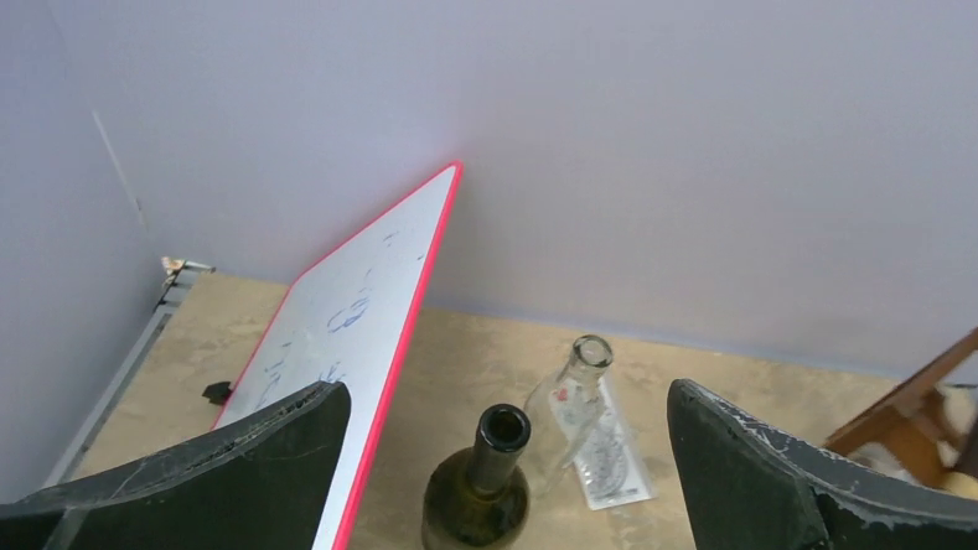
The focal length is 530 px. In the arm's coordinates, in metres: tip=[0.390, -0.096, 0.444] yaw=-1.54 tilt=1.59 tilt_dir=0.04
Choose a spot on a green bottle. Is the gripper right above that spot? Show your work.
Green bottle: at (477, 520)
Going straight down, the gripper lands: below the picture
Offset right in the picture ≈ 0.020 m
Offset up in the picture ≈ 0.051 m
Picture right, in the arm's axes = (cos(yaw), sin(yaw)) = (cos(-1.54), sin(-1.54)) = (0.031, -1.000)
Picture up, in the arm's axes = (-sin(yaw), cos(yaw)) = (1.000, 0.031)
Move = offset right · picture right + offset up · picture up = 0.020 · (0.031, -1.000) + 0.051 · (1.000, 0.031) = (0.052, -0.018) m
Goal = tip + move = (0.390, -0.096) + (0.052, -0.018) = (0.442, -0.114) m
Length of the move = √(0.052² + (-0.018)²) = 0.055 m
Lined up (within 0.02 m)? 0.055 ≥ 0.02, so no
